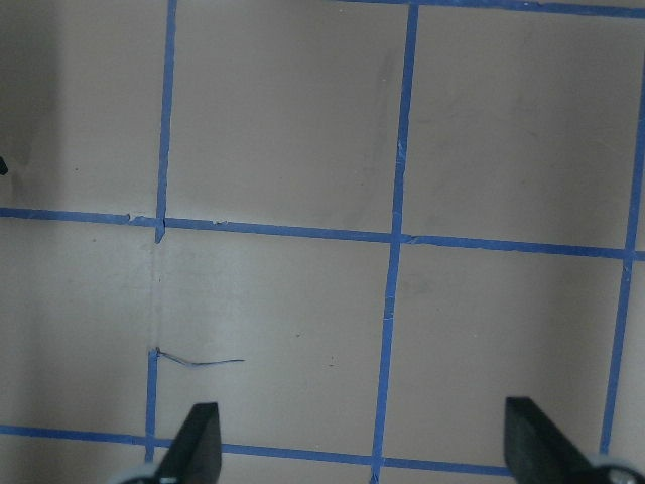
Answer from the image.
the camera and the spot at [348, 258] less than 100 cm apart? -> Yes.
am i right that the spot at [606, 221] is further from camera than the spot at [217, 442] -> Yes.
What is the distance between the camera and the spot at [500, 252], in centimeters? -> 48.1
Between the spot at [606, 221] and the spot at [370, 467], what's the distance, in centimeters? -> 35.8
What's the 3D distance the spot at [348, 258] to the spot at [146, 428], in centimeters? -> 28.7
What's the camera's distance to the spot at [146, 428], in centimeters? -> 50.6
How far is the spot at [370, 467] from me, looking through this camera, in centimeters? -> 50.2
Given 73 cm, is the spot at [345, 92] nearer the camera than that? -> Yes.
